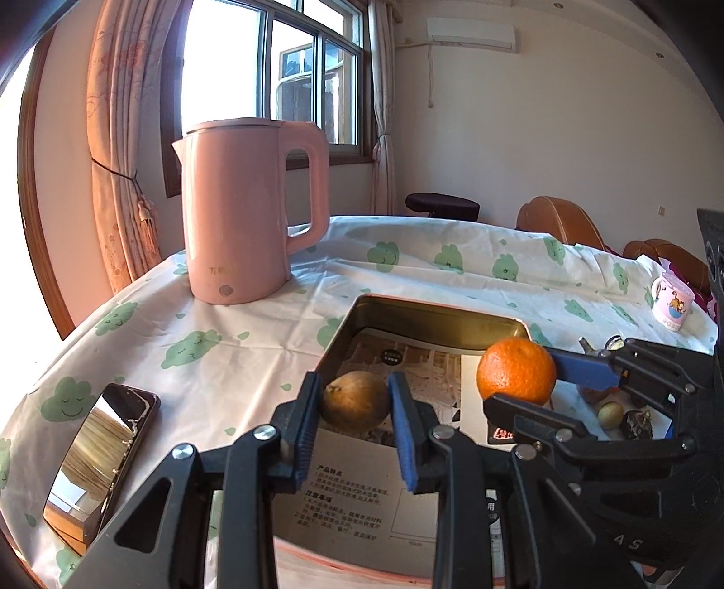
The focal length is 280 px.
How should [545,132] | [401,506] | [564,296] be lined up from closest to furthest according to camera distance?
1. [401,506]
2. [564,296]
3. [545,132]

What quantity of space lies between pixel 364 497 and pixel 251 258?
0.266 m

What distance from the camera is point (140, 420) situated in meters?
0.150

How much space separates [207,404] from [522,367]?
21.2cm

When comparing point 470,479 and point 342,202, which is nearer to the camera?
point 470,479

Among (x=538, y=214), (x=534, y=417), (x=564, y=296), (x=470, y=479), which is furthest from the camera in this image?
(x=538, y=214)

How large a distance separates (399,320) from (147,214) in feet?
2.599

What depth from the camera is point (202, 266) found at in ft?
0.943

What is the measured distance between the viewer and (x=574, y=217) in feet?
3.454

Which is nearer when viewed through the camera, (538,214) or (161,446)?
(161,446)

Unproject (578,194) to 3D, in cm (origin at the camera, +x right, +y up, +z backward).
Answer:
(201.3, 103.8, -170.7)

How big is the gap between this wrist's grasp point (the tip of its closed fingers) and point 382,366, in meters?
0.099

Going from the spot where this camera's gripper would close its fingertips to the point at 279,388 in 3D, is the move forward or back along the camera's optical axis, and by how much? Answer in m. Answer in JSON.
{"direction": "forward", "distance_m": 0.073}

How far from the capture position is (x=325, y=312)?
0.292 metres

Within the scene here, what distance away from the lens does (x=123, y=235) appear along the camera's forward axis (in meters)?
0.567

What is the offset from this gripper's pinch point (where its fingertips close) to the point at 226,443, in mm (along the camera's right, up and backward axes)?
(-87, -55, -27)

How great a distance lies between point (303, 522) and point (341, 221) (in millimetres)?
395

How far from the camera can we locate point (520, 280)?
369 mm

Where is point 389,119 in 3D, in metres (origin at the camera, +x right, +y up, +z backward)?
(0.292, 1.581, -1.893)

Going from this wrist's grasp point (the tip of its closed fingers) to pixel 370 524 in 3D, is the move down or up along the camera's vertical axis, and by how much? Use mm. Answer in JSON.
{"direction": "down", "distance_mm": 81}

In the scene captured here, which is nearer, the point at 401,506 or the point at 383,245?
the point at 401,506

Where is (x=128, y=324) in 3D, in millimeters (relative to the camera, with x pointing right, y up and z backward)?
(-249, -16, -230)

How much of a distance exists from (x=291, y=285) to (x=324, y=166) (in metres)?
0.157

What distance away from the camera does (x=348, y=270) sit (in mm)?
363

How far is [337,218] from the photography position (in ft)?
1.416

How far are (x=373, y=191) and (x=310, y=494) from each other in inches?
94.40

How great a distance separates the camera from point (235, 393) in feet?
0.644
